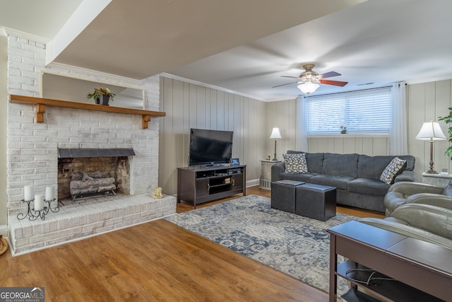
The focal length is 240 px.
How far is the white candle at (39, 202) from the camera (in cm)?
268.4
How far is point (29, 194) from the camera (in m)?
2.693
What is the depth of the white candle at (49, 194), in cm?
285.9
